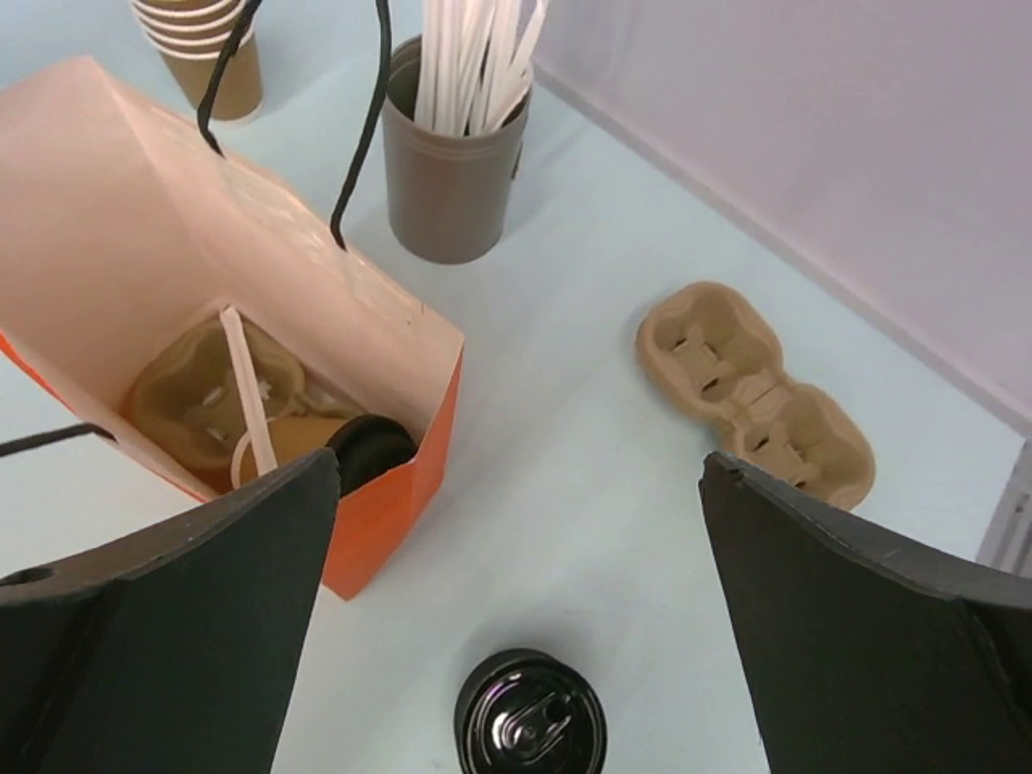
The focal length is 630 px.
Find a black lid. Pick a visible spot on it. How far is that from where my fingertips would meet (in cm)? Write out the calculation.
Where the fingertips would meet: pixel (518, 462), depth ≈ 14.9 cm
Black lid: pixel (528, 713), depth ≈ 38.6 cm
Forward = object depth - fingertip depth = 38.6 - 14.9 = 23.7 cm
Right of the fingertips ≈ 0.4 cm
Down from the fingertips ≈ 18.2 cm
Total distance = √(forward² + right² + down²) = √(23.7² + 0.4² + 18.2²) = 29.9 cm
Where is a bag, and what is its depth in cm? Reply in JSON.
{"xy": [137, 233], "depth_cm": 36.2}
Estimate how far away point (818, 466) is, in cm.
51.6
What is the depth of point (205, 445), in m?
0.45
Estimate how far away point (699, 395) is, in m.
0.50
